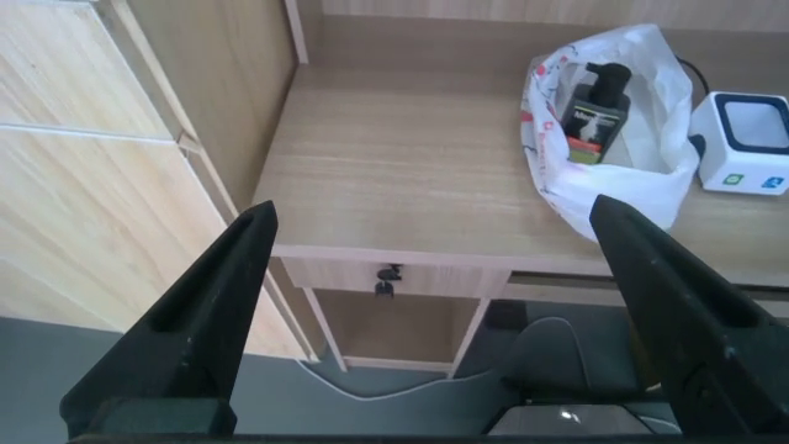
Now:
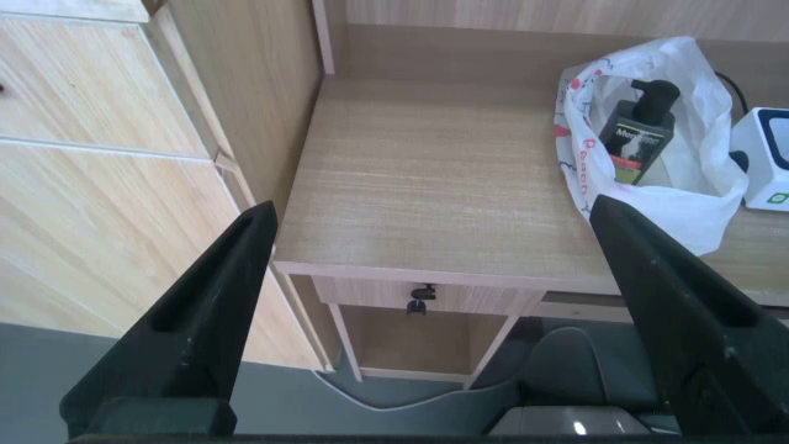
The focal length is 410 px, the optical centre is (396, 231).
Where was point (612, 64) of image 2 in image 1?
[577, 51]
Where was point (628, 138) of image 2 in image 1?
[585, 121]
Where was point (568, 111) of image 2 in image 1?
[532, 96]
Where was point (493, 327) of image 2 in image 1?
[468, 312]
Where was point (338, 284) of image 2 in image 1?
[308, 266]
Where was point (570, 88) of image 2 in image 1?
[535, 74]
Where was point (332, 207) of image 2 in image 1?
[300, 191]
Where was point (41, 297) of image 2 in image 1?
[24, 288]
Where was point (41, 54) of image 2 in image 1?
out of view
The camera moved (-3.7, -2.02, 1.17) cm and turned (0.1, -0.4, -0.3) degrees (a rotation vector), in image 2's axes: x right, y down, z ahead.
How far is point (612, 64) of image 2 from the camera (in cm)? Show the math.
In image 1: (577, 51)
Lens distortion: small
Without the rotation = (577, 51) rotated by (-0.1, 0.4, 0.3) degrees = (581, 52)
Shift in x = 581 - 612 = -31 px
Pixels from centre = 581 - 396 = 185 px
Depth = (focal length * move right - pixels from centre * move ahead) / shift = (410 * (-3.7) - 185 * 1.17) / (-31) = (-1517 - 216.45) / (-31) = -1733.45 / (-31) = 55.9 cm
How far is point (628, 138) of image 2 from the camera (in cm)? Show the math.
In image 1: (585, 121)
Lens distortion: small
Without the rotation = (585, 121) rotated by (-0.1, 0.4, 0.3) degrees = (589, 122)
Shift in x = 589 - 628 = -39 px
Pixels from centre = 589 - 396 = 193 px
Depth = (focal length * move right - pixels from centre * move ahead) / shift = (410 * (-3.7) - 193 * 1.17) / (-39) = (-1517 - 225.81) / (-39) = -1742.81 / (-39) = 44.7 cm
